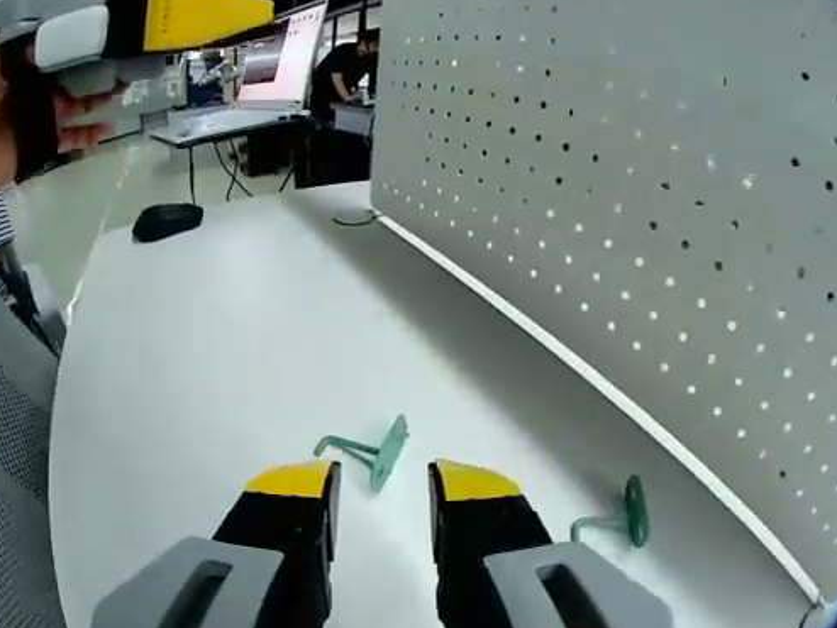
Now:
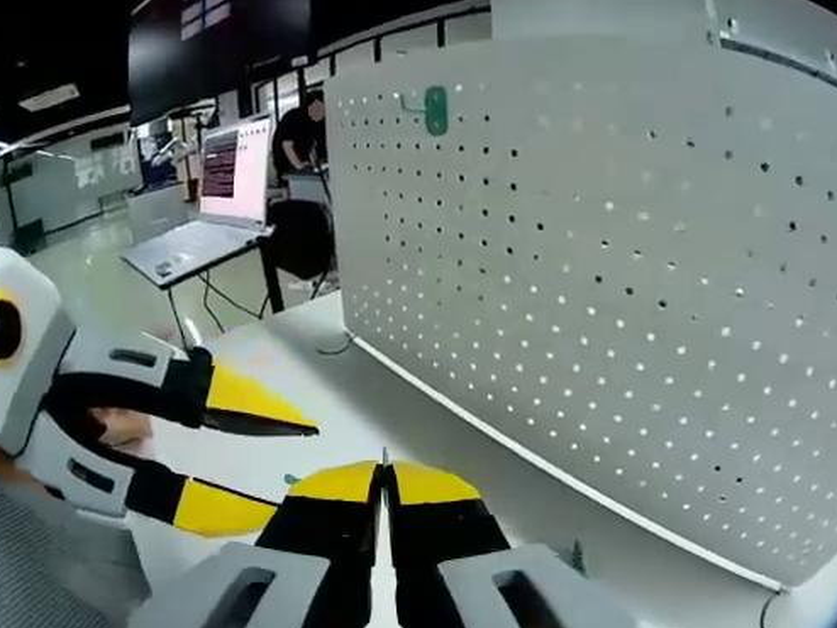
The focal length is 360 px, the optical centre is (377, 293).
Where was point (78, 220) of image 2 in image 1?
[118, 136]
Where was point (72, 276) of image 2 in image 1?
[103, 185]
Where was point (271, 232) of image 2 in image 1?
[308, 115]
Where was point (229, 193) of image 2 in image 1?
[271, 77]
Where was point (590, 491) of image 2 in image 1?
[645, 418]
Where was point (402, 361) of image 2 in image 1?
[430, 235]
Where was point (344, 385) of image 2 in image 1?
[358, 252]
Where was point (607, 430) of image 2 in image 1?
[684, 320]
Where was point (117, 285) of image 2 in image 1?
[146, 195]
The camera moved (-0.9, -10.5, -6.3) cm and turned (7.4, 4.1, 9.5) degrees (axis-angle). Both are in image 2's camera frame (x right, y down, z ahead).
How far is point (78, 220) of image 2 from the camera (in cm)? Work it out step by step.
Match in image 1: (118, 136)
Lens distortion: too large to triangulate
Depth ~ 395.5 cm
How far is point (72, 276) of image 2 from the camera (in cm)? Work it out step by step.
Match in image 1: (103, 185)
Lens distortion: too large to triangulate
Depth ~ 309.9 cm
